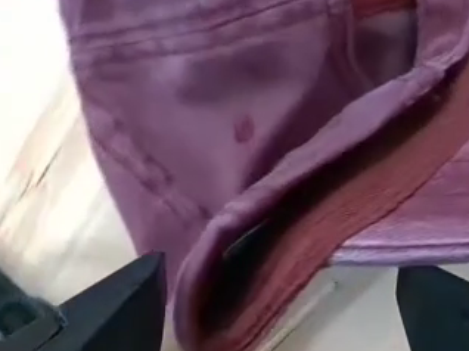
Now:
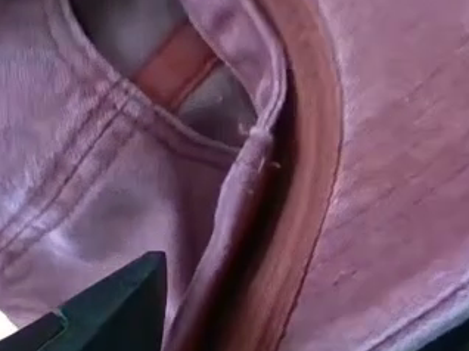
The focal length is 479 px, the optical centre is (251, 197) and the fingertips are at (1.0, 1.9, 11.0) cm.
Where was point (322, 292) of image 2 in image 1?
[438, 196]
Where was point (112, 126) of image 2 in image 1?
out of view
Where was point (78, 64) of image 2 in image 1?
out of view
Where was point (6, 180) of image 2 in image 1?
out of view
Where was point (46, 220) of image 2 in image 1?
[182, 42]
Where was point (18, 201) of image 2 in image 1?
[175, 11]
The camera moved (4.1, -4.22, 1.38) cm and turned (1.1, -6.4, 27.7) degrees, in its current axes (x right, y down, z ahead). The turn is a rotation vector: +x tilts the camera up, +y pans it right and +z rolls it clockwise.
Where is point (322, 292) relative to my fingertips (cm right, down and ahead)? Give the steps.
In image 1: (438, 196)
Lens distortion: small
Corrected for the turn = (438, 196) rotated by (-1.1, 6.4, -27.7) degrees = (479, 101)
Shift in y = 101 - 292 = -191 px
Pixels from centre = 101 - 197 = -96 px
Depth = (focal length * move down - pixels from centre * move ahead) / shift = (479 * (-4.22) - (-96) * 1.38) / (-191) = (-2021.38 - (-132.48)) / (-191) = -1888.9 / (-191) = 9.9 cm
Right of the camera = (x - centre x) * depth / focal length = (322 - 251) * 9.9 / 479 = 1.5 cm
Down from the camera = (y - centre y) * depth / focal length = (292 - 197) * 9.9 / 479 = 2.0 cm
From the fingertips = (right, down, depth) - fingertips = (1.5, 2.0, 9.9) - (1.0, 1.9, 11.0) = (0.5, 0.1, -1.1) cm
Would closing now pinch that exact spot? yes
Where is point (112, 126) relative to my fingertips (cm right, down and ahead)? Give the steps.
In image 1: out of view, so can't triangulate
Depth ≈ 13.5 cm
Right of the camera = (x - centre x) * depth / focal length = (112 - 251) * 13.5 / 479 = -3.9 cm
Down from the camera = (y - centre y) * depth / focal length = (126 - 197) * 13.5 / 479 = -2.0 cm
From the fingertips = (right, down, depth) - fingertips = (-3.9, -2.0, 13.5) - (1.0, 1.9, 11.0) = (-4.9, -3.9, 2.5) cm
Would closing now pinch that exact spot? no
